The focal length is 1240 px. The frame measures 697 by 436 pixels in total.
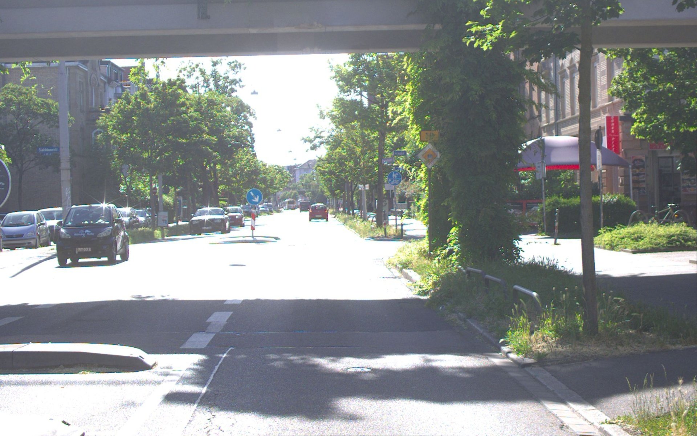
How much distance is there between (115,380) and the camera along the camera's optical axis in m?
10.8

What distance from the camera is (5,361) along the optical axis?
11228 mm

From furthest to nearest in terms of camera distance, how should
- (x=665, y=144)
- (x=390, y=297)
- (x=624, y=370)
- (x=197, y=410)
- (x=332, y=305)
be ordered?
(x=665, y=144), (x=390, y=297), (x=332, y=305), (x=624, y=370), (x=197, y=410)

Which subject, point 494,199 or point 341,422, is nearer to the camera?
point 341,422

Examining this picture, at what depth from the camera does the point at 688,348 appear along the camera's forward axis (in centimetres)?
1145

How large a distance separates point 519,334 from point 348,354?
73.5 inches

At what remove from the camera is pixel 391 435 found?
8.17 meters

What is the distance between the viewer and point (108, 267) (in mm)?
29560

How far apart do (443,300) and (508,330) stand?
4.48 meters

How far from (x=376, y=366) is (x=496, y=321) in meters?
3.36

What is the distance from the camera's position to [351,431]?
8.24 m

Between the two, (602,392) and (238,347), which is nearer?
(602,392)

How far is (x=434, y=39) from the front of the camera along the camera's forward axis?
22.4 meters

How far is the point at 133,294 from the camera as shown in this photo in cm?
2085

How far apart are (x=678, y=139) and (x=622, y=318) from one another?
3327 cm

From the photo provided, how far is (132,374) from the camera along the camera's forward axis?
11162 millimetres

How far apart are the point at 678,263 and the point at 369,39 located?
7798 millimetres

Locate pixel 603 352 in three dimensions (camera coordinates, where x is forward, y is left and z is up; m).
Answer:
(11.35, -2.34, -1.26)

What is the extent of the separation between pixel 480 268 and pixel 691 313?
5.56 metres

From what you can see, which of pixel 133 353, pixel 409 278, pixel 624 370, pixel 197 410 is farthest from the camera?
pixel 409 278

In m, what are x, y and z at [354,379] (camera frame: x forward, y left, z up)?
(10.77, -0.07, -1.42)

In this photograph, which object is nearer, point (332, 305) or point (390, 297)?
point (332, 305)

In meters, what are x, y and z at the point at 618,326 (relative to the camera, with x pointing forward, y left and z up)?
(11.72, -2.57, -1.06)
